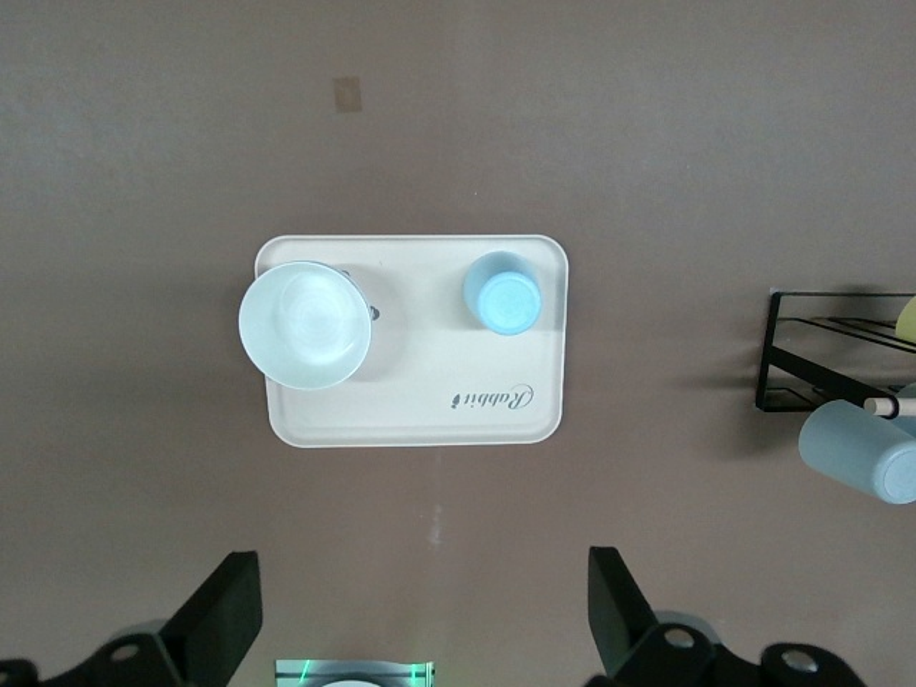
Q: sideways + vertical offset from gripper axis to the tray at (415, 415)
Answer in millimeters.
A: Left: 40 mm, then down: 45 mm.
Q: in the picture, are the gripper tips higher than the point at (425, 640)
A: Yes.
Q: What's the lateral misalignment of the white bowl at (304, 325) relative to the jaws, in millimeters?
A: Left: 145 mm.
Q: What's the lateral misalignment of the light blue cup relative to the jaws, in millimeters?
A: Right: 47 mm.
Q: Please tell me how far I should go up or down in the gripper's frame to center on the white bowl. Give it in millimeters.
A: Up: 52 mm.
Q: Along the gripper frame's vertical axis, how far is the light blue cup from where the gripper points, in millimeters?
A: Up: 81 mm.
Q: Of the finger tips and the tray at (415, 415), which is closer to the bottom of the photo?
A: The finger tips.
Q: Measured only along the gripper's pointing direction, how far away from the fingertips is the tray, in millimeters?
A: 422 mm.
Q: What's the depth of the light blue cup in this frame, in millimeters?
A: 471 mm.
